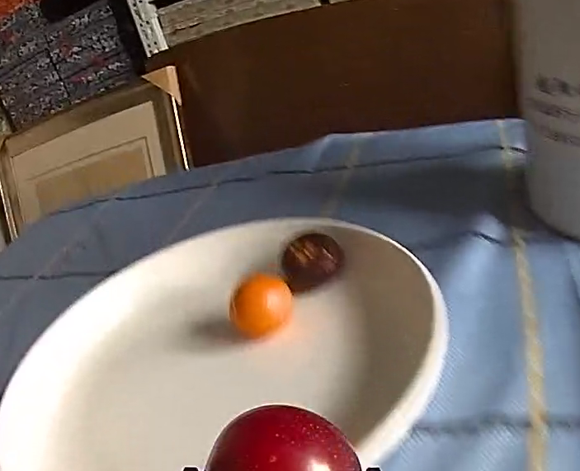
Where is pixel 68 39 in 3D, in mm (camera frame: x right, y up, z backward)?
(-616, 598, -1297)

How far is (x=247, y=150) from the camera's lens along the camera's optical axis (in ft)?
4.02

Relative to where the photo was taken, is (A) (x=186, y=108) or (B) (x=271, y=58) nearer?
(B) (x=271, y=58)

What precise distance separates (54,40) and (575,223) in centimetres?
144.4

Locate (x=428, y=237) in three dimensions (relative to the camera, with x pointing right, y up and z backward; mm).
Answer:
(101, 1, -363)

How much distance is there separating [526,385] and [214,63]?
110.6 cm

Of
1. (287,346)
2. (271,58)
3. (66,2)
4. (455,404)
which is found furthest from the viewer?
(66,2)

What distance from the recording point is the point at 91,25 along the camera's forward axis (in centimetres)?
126.6

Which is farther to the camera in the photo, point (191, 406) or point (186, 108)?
point (186, 108)

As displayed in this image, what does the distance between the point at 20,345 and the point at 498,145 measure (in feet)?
1.58

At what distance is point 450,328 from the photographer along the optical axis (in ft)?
0.89

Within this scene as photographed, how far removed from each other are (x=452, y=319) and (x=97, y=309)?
0.782 feet

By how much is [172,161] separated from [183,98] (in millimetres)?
162

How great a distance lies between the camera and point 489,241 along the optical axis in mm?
340

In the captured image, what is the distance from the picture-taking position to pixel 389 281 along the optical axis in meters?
0.29

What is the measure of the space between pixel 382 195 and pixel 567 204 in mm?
167

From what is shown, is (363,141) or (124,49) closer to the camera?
(363,141)

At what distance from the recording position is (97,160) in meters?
1.27

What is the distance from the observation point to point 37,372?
289 millimetres

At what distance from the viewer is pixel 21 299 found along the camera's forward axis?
464 mm

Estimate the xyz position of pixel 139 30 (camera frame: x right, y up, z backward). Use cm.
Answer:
(-36.9, 54.1, -118.9)

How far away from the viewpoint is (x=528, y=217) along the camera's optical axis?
35.7cm

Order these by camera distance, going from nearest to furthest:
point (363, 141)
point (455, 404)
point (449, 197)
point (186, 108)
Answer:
point (455, 404)
point (449, 197)
point (363, 141)
point (186, 108)
